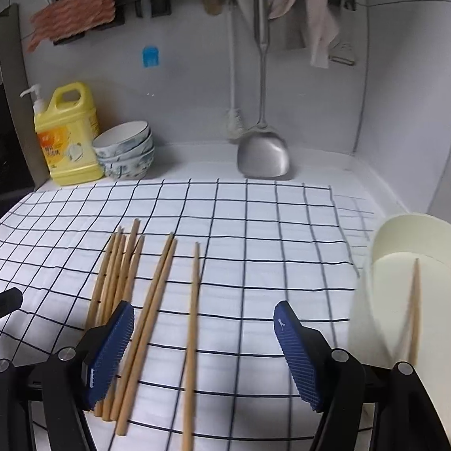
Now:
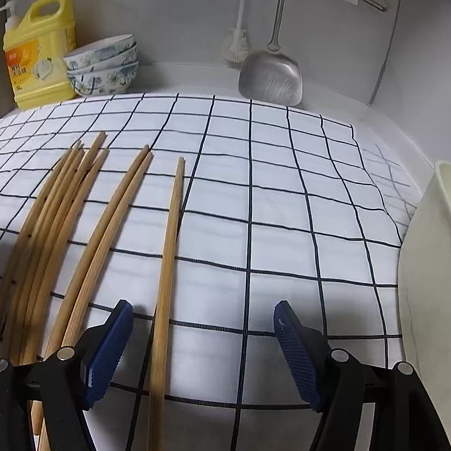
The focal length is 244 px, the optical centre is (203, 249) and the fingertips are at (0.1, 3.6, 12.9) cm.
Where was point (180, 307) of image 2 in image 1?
[202, 341]
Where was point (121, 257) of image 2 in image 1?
[164, 315]
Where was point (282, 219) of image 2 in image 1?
[266, 283]
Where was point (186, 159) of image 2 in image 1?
[200, 243]
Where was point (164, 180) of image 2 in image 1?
[186, 261]
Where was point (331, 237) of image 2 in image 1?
[301, 291]
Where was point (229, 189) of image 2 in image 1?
[230, 264]
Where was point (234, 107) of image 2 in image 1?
[233, 188]
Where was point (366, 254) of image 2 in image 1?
[327, 300]
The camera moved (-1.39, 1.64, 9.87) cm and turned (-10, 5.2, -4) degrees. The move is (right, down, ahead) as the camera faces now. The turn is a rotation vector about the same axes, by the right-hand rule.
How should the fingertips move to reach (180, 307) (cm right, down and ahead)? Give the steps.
Match in image 1: (202, 341)
Lens distortion: too large to triangulate
Estimated depth ≈ 12.7 cm
Right of the camera = (x - centre x) × depth / focal length = (180 - 203) × 12.7 / 244 = -1.2 cm
Down from the camera = (y - centre y) × depth / focal length = (307 - 249) × 12.7 / 244 = 3.0 cm
Offset = (right, down, depth) - fingertips = (-1.2, 3.0, 12.7) - (0.1, 3.6, 12.9) = (-1.3, -0.6, -0.2) cm
Between the fingers? yes
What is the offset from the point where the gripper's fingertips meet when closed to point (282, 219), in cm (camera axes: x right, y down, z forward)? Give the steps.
Match in image 1: (266, 283)
Lens distortion: small
Corrected for the turn = (266, 283) rotated by (10, -5.2, 4) degrees = (241, 243)
Parallax in x = 241 - 282 = -41 px
Pixels from centre = 241 - 203 = 38 px
Depth = (focal length × move right - pixels from centre × move ahead) / parallax = (244 × (-1.39) - 38 × 9.87) / (-41) = (-339.16 - 375.06) / (-41) = -714.22 / (-41) = 17.4 cm
Right of the camera ≈ 5.8 cm
Down from the camera ≈ -2.2 cm
Offset = (right, down, depth) - fingertips = (5.8, -2.2, 17.4) - (0.1, 3.6, 12.9) = (5.7, -5.8, 4.5) cm
Between the fingers? no
